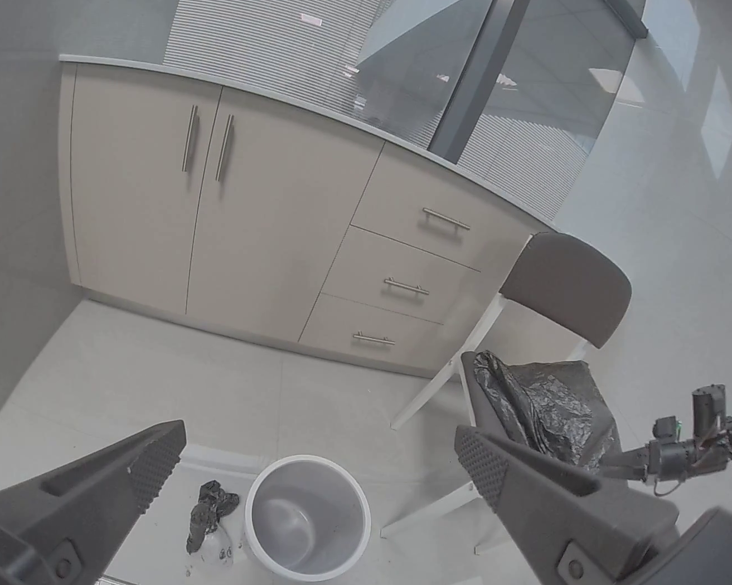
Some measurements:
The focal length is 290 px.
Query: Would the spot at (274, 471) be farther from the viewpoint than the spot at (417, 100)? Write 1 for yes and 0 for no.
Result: 0
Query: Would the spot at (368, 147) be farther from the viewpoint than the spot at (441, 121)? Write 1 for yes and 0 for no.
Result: 0
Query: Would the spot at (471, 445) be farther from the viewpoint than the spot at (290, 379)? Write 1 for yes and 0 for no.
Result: 0
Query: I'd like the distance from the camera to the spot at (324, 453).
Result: 30.5 in
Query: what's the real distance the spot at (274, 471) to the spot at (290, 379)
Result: 18.7 in
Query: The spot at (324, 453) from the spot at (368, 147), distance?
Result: 32.5 in
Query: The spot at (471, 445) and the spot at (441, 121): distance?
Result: 51.9 in
